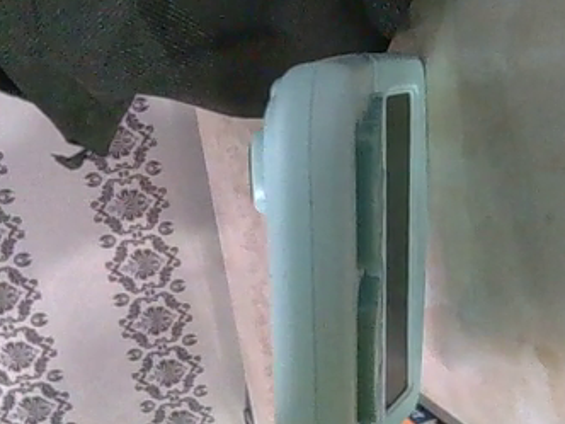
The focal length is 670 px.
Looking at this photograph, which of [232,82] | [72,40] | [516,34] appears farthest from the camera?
[232,82]

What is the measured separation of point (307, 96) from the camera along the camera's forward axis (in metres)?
0.07

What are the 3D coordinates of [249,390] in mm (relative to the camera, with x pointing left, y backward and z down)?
(32, -648, 175)

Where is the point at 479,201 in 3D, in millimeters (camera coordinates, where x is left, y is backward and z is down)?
(-56, -187, -3)

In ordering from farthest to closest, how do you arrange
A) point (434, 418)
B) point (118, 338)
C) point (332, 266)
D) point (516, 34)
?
point (118, 338), point (434, 418), point (516, 34), point (332, 266)

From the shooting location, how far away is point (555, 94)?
0.486 feet

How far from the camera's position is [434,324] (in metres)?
0.23

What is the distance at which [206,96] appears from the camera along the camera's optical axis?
208 millimetres

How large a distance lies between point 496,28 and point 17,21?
4.71 inches

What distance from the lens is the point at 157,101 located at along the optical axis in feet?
2.07

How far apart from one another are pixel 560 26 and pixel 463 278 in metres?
0.09

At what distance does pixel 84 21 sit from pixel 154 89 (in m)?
0.03

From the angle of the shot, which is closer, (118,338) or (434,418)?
(434,418)

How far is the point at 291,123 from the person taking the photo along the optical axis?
74 mm

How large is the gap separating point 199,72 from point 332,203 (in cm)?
12.8

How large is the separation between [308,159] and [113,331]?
2.042 ft

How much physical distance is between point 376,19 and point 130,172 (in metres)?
0.48

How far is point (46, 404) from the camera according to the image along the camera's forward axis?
653 mm

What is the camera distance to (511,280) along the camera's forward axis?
0.18 m

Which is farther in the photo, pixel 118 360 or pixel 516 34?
pixel 118 360

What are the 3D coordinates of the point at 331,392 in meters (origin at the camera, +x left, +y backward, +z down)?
(-0.006, -0.076, 0.021)

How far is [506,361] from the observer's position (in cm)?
19.0

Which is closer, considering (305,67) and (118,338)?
(305,67)
